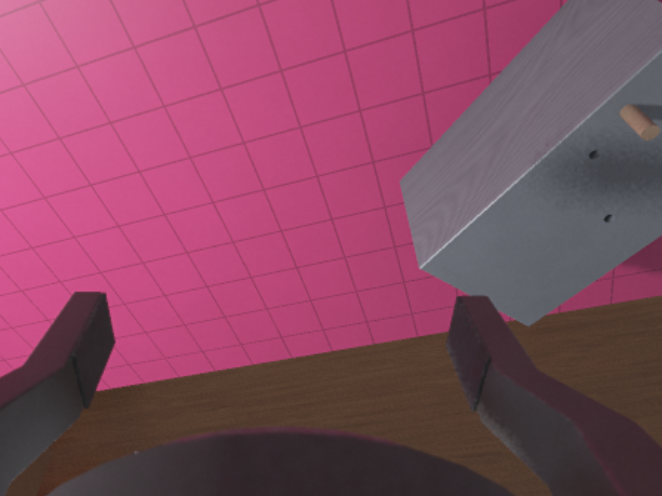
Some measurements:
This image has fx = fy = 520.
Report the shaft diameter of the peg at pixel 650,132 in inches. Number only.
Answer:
0.2
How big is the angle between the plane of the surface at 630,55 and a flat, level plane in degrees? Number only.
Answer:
90
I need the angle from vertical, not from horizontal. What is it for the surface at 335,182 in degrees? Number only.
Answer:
90
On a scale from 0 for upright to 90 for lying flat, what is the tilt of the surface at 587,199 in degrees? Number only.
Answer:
90
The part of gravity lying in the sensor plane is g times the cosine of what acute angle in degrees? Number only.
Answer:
49
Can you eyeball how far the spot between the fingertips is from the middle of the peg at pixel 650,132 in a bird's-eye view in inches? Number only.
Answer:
5.0
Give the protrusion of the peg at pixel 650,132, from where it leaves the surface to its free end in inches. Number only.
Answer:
0.7
